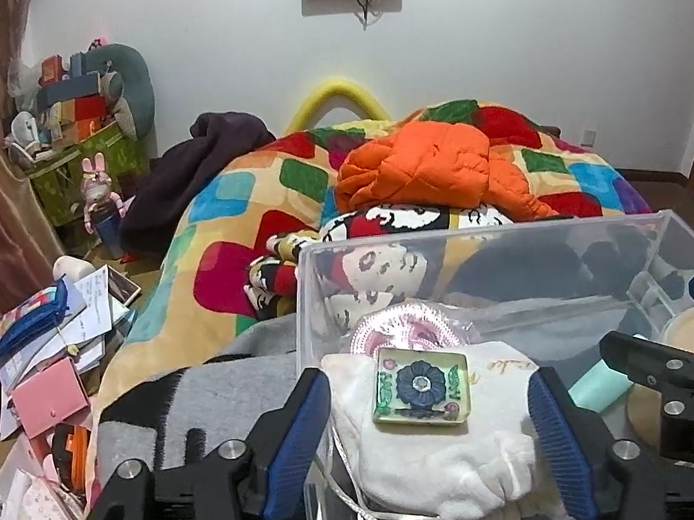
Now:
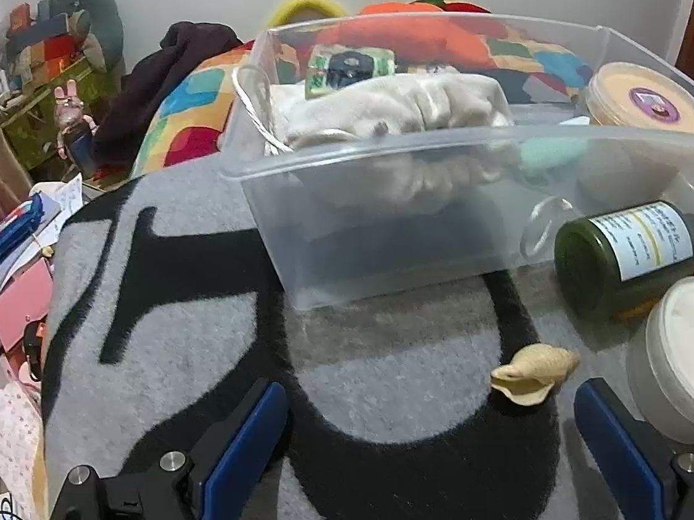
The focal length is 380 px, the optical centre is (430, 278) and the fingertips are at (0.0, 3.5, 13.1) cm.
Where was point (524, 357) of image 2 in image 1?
out of view
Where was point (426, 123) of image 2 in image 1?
[508, 501]
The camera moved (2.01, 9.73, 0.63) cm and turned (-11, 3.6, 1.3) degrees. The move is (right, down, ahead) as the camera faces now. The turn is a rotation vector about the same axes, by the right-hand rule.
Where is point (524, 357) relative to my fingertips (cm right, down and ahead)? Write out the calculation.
Match in image 1: out of view, so can't triangulate
Depth ≈ 12.5 cm
Right of the camera = (x - centre x) * depth / focal length = (524 - 430) * 12.5 / 380 = 3.1 cm
Down from the camera = (y - centre y) * depth / focal length = (357 - 278) * 12.5 / 380 = 2.6 cm
From the fingertips = (right, down, depth) - fingertips = (3.1, 2.6, 12.5) - (0.0, 3.5, 13.1) = (3.1, -0.9, -0.6) cm
Between the fingers? maybe
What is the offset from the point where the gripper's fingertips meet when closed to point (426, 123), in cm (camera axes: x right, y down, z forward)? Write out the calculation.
Match in image 1: (508, 501)
Lens distortion: too large to triangulate
Depth ≈ 11.3 cm
Right of the camera ≈ -0.1 cm
Down from the camera ≈ -4.9 cm
From the fingertips = (right, down, depth) - fingertips = (-0.1, -4.9, 11.3) - (0.0, 3.5, 13.1) = (-0.1, -8.4, -1.8) cm
Between the fingers? no
